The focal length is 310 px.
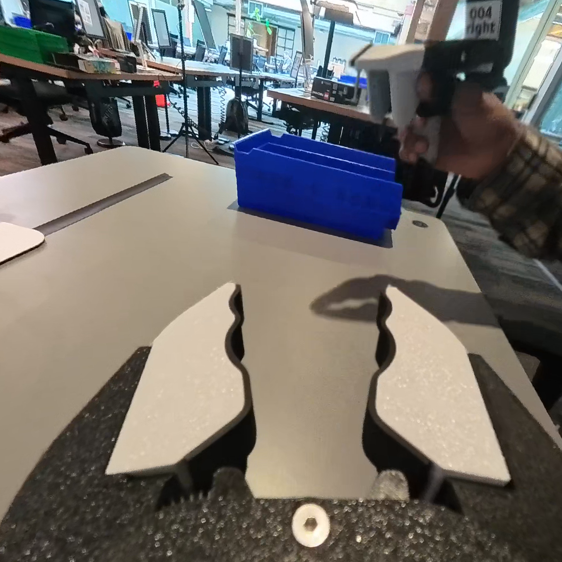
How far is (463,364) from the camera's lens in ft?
0.259

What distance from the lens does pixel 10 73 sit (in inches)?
84.33

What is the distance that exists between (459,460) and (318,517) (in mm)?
31

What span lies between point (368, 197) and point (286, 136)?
281 mm

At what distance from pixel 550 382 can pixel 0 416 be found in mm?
665

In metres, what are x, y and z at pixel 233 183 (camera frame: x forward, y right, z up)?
(0.694, -0.092, 0.199)

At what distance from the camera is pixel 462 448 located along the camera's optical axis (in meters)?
0.058

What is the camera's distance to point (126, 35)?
331.2 cm

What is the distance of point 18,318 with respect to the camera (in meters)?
0.298

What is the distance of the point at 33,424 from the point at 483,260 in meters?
2.906

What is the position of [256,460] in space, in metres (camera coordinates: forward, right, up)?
(0.205, -0.015, -0.124)

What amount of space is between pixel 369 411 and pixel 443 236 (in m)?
0.650

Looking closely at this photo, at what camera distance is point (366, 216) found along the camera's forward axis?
531mm

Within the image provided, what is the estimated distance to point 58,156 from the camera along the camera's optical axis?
9.926 ft

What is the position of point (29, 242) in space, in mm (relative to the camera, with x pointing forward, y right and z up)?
(395, -281, 40)

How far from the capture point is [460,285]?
455 millimetres

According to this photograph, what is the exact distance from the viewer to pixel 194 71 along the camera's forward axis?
3.165 meters

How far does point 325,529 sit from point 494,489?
0.034m
